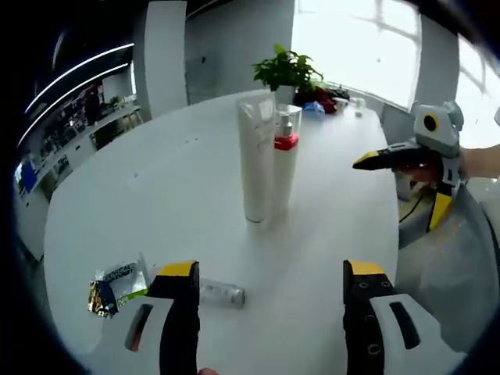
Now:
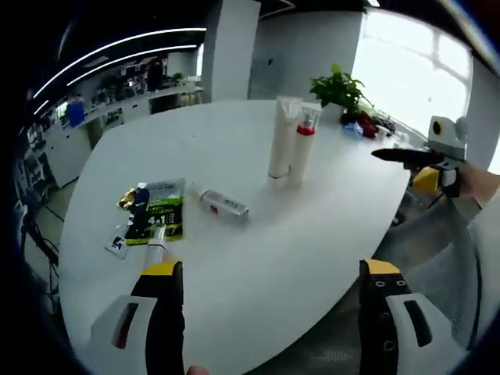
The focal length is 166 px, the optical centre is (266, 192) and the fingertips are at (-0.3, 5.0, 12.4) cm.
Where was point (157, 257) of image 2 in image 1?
out of view
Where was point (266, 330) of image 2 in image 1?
out of view
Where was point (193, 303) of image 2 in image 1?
out of view
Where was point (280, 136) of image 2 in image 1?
[252, 162]
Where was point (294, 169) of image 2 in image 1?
[276, 194]
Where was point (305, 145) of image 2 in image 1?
[287, 163]
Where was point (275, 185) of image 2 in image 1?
[259, 230]
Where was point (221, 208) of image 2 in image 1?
[207, 298]
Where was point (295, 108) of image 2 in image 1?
[268, 110]
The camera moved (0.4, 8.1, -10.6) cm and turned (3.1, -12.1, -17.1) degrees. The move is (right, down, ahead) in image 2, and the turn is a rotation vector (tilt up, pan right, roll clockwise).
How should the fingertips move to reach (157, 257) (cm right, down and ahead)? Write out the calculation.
Same point in image 1: out of view, so can't triangulate
Estimated depth ≈ 17.0 cm
Right of the camera ≈ -14.3 cm
Down from the camera ≈ 8.6 cm
From the fingertips = (right, down, depth) - fingertips = (-14.3, 8.6, 17.0) - (-0.3, 5.0, 12.4) = (-14.0, 3.6, 4.6) cm
Between the fingers? no
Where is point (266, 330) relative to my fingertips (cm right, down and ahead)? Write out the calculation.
Same point in image 1: out of view, so can't triangulate
Estimated depth ≈ 14.7 cm
Right of the camera ≈ -0.1 cm
Down from the camera ≈ 16.6 cm
From the fingertips = (right, down, depth) - fingertips = (-0.1, 16.6, 14.7) - (-0.3, 5.0, 12.4) = (0.2, 11.6, 2.3) cm
Between the fingers? no
